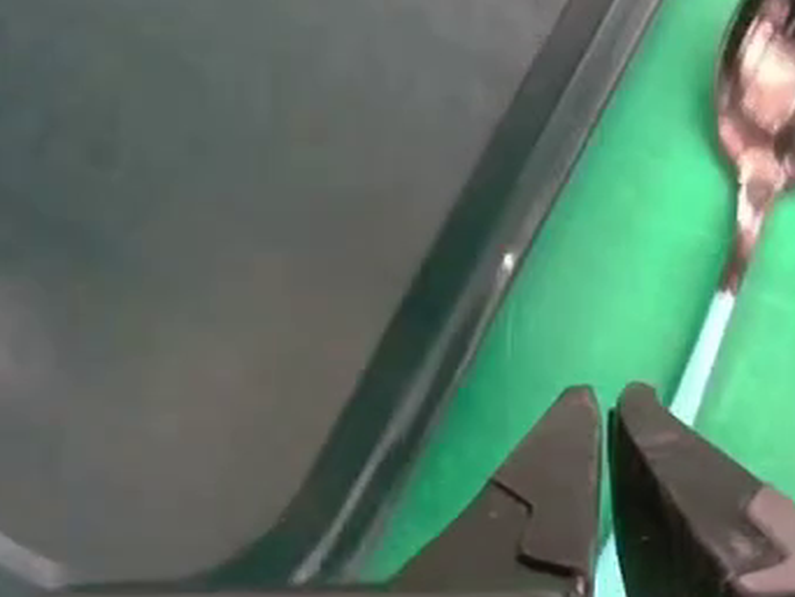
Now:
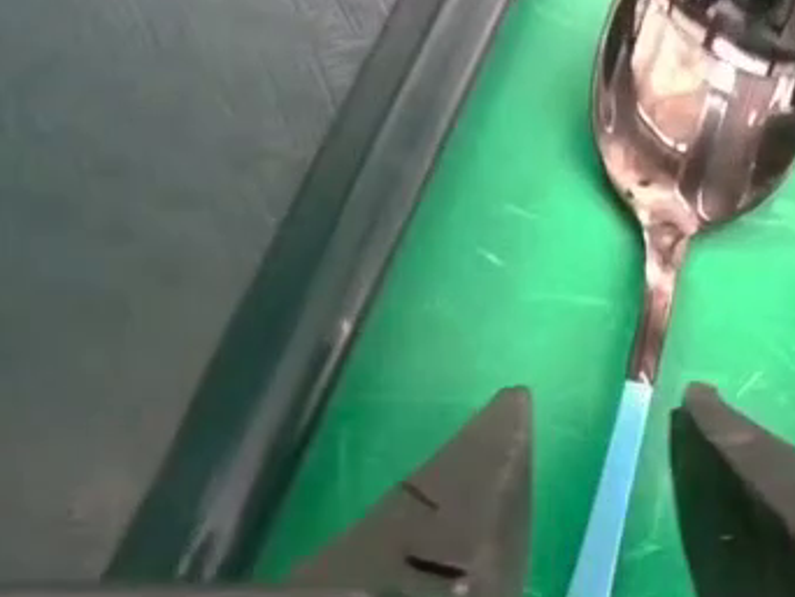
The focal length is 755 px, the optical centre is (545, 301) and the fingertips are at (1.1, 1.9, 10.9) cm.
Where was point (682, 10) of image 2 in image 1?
[781, 34]
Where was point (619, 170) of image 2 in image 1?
[728, 136]
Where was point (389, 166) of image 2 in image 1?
[563, 126]
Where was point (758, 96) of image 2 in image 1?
out of view
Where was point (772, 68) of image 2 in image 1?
out of view
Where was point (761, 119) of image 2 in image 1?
out of view
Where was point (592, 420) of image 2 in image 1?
[688, 318]
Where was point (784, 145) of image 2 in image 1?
out of view
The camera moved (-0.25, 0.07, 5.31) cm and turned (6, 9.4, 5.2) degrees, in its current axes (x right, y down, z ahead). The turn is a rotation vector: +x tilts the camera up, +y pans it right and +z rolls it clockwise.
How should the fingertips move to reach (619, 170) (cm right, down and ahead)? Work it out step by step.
Same point in image 1: (728, 136)
Lens distortion: small
With the camera's turn undone = (728, 136) rotated by (-6, -9.4, -5.2) degrees = (587, 211)
Parallax in y = 211 - 170 = 41 px
Pixels from centre = 211 - 301 = -90 px
Depth = (focal length * move down - pixels from centre * move ahead) / parallax = (755 * 0.07 - (-90) * 5.31) / 41 = (52.85 - (-477.9)) / 41 = 530.75 / 41 = 12.9 cm
Right of the camera = (x - centre x) * depth / focal length = (619 - 545) * 12.9 / 755 = 1.3 cm
Down from the camera = (y - centre y) * depth / focal length = (170 - 301) * 12.9 / 755 = -2.2 cm
Offset = (right, down, depth) - fingertips = (1.3, -2.2, 12.9) - (1.1, 1.9, 10.9) = (0.2, -4.1, 2.0) cm
Between the fingers? no
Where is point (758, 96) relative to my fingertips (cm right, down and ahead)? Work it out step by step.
Same point in image 1: out of view, so can't triangulate
Estimated depth: about 13.4 cm
Right of the camera = (x - centre x) * depth / focal length = (758 - 545) * 13.4 / 755 = 3.8 cm
Down from the camera = (y - centre y) * depth / focal length = (96 - 301) * 13.4 / 755 = -3.6 cm
Offset = (right, down, depth) - fingertips = (3.8, -3.6, 13.4) - (1.1, 1.9, 10.9) = (2.7, -5.5, 2.5) cm
Between the fingers? no
